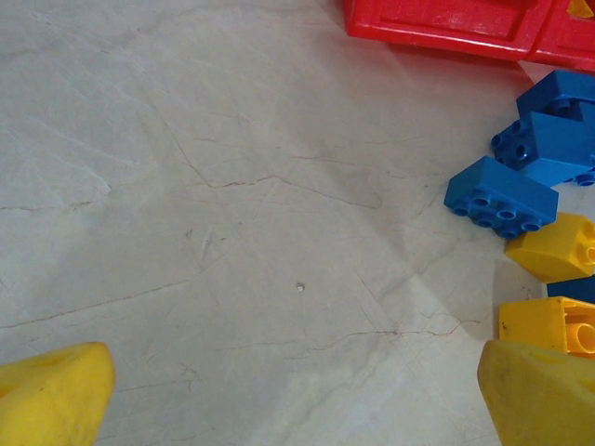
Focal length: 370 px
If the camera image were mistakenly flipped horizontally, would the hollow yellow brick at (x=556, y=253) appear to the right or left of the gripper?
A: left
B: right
A
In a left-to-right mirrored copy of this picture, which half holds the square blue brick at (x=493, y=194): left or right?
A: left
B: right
A
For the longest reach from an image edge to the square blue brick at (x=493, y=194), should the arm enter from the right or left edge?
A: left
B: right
A
